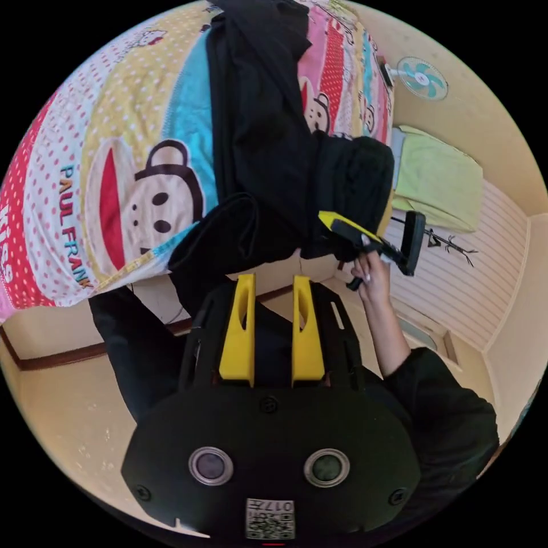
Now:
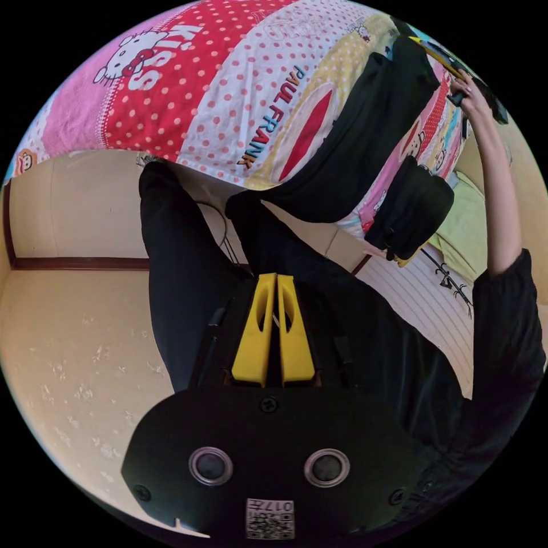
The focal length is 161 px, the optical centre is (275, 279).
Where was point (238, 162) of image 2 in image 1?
[81, 288]
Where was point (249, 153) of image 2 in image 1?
[80, 279]
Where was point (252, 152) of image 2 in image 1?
[80, 277]
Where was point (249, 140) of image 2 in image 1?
[70, 272]
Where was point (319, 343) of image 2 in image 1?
on the gripper
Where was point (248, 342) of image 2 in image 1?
moved
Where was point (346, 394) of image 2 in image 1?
on the gripper
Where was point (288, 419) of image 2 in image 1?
on the gripper
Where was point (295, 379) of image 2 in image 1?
on the gripper
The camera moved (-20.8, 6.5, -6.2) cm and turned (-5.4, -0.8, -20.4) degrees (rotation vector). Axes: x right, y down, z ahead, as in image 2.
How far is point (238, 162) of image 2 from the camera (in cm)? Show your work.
In image 1: (81, 288)
Lens distortion: too large to triangulate
Depth by eye ≈ 18.4 cm
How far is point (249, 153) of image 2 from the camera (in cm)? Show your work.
In image 1: (80, 279)
Lens distortion: too large to triangulate
Depth by eye ≈ 17.4 cm
